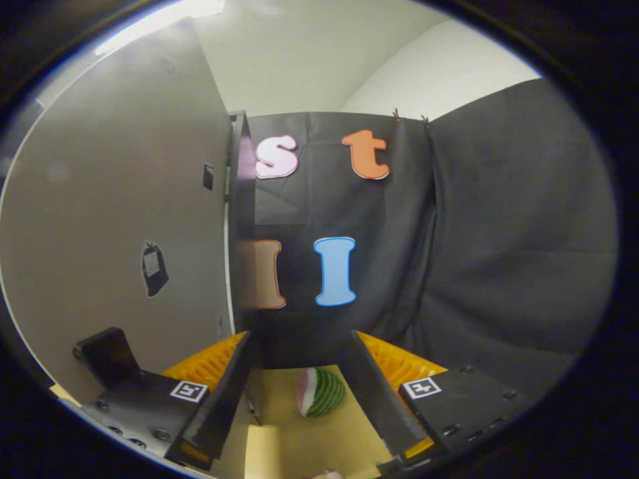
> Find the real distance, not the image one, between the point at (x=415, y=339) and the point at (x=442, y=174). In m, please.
About 0.844 m apart.
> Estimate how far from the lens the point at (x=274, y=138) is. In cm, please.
83.4 cm from the camera.
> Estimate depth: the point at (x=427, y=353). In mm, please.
750 mm from the camera.
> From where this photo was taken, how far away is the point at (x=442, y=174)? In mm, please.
774 mm from the camera.
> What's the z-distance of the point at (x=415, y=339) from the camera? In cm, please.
The camera is 84.1 cm from the point at (x=415, y=339).
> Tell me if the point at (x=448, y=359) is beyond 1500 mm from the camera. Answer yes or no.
No.
